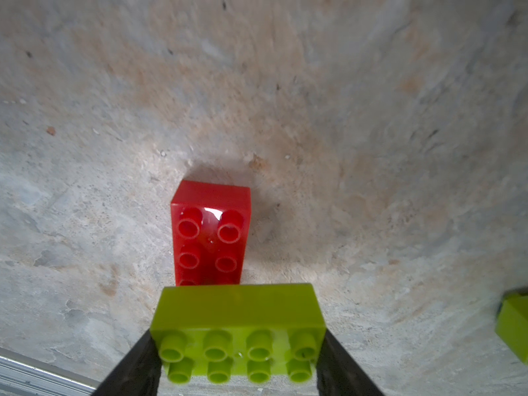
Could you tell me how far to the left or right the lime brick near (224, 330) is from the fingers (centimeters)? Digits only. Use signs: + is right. -0.4
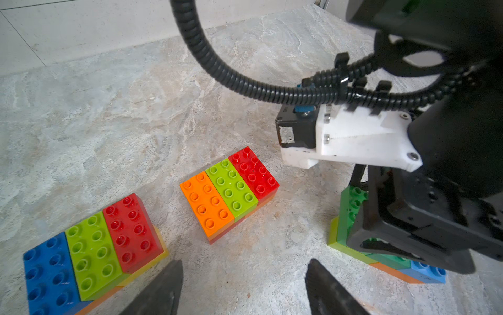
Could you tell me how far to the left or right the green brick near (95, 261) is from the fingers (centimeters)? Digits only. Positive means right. -12.9
